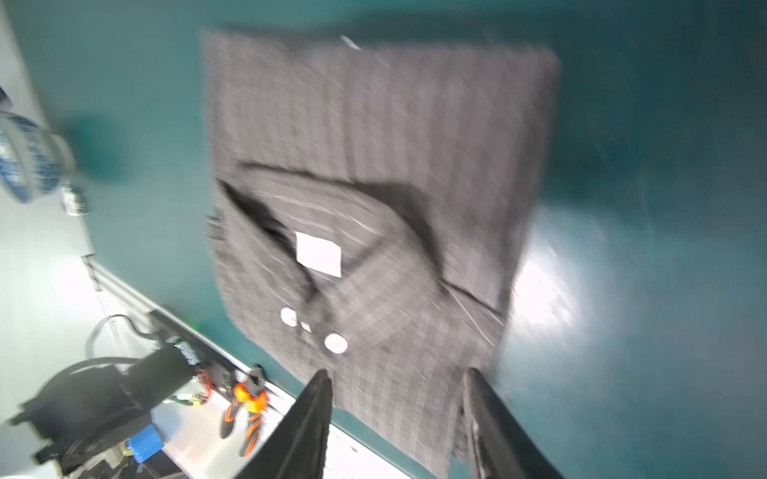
To align with the gripper, the white button near x=336, y=343 must be shifted in the image frame to the right.
The gripper backs away from the fabric near x=344, y=162 by moving to the right.
The white button near x=336, y=343 is the target; the vertical direction the fabric near x=344, y=162 needs to travel in the image is down.
